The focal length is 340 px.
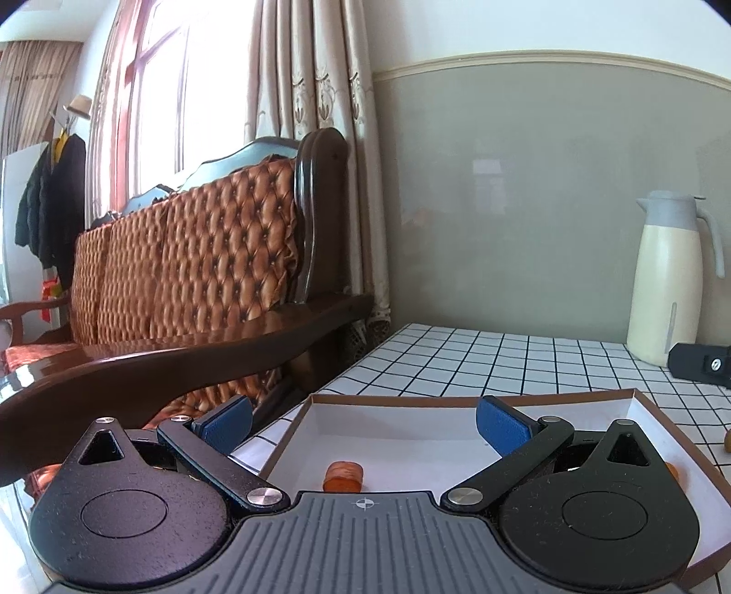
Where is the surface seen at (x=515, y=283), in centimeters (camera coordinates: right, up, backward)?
(28.6, 6.2, -61.0)

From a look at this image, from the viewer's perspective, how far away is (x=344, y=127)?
2.074 ft

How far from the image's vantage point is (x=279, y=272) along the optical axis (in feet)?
1.934

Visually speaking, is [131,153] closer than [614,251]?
No

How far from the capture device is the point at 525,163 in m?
0.545

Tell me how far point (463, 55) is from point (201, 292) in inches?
29.80

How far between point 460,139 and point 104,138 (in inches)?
69.31

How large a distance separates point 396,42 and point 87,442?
0.875 meters

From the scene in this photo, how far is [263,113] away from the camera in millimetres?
687

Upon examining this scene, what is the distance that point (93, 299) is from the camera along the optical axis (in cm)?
107.0

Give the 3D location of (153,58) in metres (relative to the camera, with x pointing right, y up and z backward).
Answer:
(-1.172, 1.423, -1.199)

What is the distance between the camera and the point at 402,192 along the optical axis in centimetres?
67.7

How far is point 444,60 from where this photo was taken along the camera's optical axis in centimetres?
55.6

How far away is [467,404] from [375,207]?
48.8 centimetres

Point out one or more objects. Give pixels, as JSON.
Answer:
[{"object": "white tray", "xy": [658, 425]}]

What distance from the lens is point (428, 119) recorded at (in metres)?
0.610

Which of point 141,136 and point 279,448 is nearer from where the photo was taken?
point 279,448

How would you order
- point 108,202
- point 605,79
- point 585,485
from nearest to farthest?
1. point 585,485
2. point 605,79
3. point 108,202
